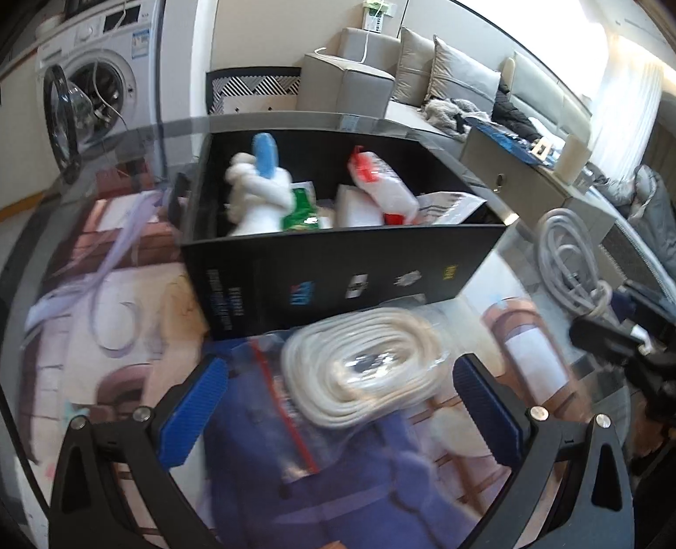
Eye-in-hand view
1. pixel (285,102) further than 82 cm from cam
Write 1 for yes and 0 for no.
1
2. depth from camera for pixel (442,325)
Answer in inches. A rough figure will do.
7 in
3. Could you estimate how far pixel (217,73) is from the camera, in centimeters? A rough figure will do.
103 cm
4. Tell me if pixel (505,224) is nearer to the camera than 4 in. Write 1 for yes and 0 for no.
0
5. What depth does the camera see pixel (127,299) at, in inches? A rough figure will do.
6 in
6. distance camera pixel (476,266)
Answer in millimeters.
167 mm
